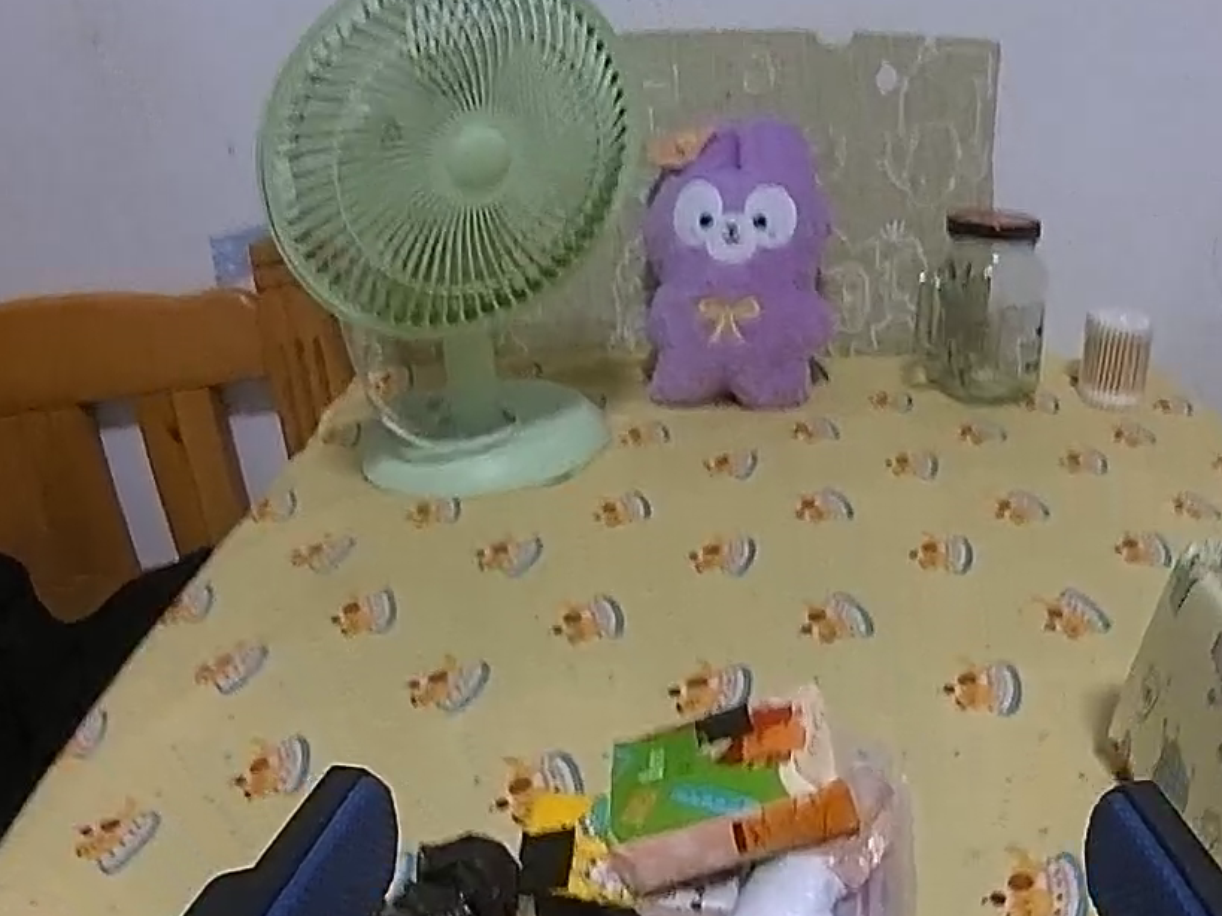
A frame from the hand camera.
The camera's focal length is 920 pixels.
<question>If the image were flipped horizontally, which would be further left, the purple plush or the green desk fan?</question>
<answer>the purple plush</answer>
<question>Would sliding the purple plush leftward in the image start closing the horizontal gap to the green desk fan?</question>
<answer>yes</answer>
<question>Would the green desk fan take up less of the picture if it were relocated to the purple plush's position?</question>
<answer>yes</answer>
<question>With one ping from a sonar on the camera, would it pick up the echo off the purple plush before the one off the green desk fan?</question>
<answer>no</answer>
